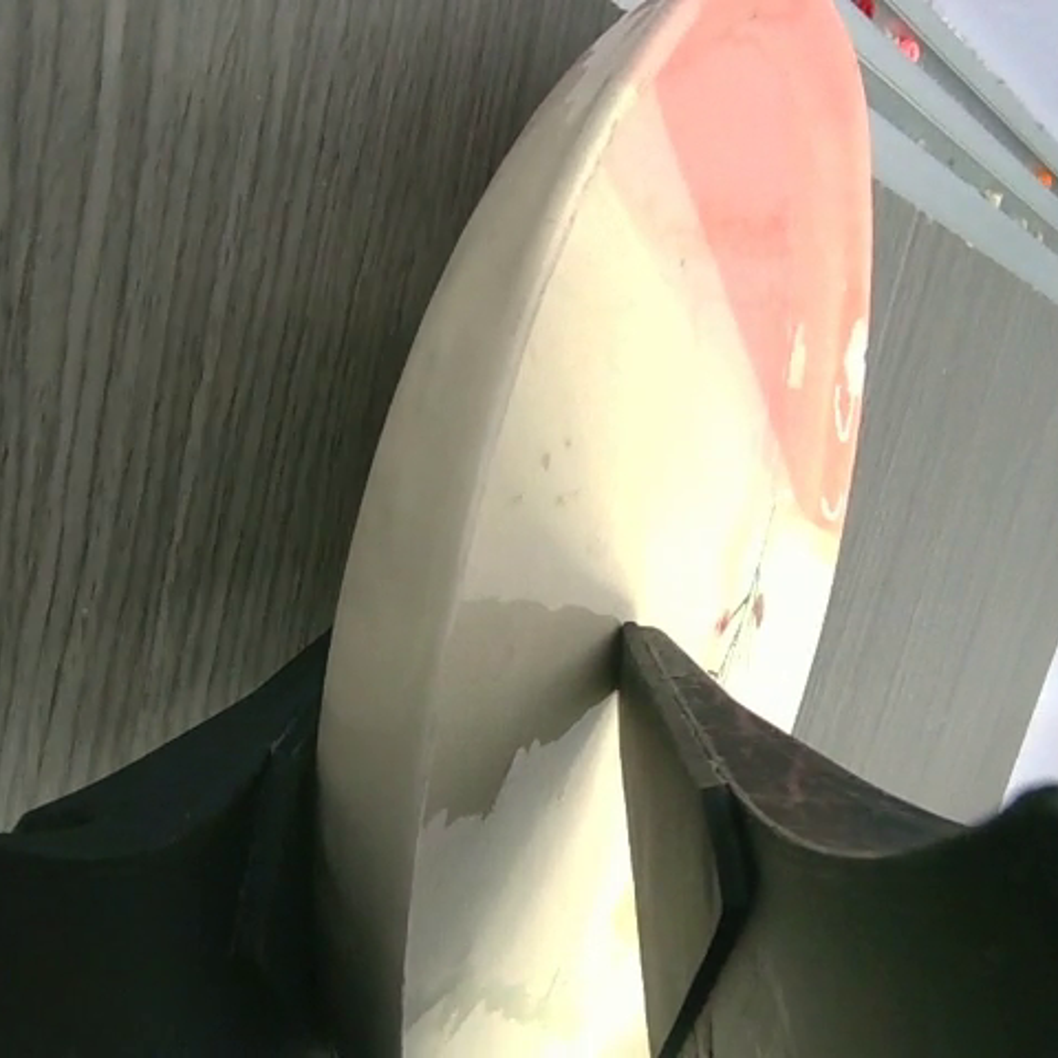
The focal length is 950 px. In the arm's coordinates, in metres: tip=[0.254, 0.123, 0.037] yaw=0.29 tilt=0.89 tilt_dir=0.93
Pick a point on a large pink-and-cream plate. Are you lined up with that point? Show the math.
Large pink-and-cream plate: at (618, 452)
Spot straight below the gripper: (484, 648)
Offset right in the picture ≈ 0.019 m
Offset up in the picture ≈ 0.030 m
Picture right, in the arm's axes = (cos(yaw), sin(yaw)) = (cos(0.29), sin(0.29)) = (0.958, 0.286)
Picture up, in the arm's axes = (-sin(yaw), cos(yaw)) = (-0.286, 0.958)
Move = offset right × picture right + offset up × picture up = 0.019 × (0.958, 0.286) + 0.030 × (-0.286, 0.958) = (0.010, 0.034) m
Goal = tip + move = (0.254, 0.123) + (0.010, 0.034) = (0.264, 0.157) m
Length of the move = √(0.010² + 0.034²) = 0.035 m
Lined up (within 0.02 m)? 0.035 ≥ 0.02, so no
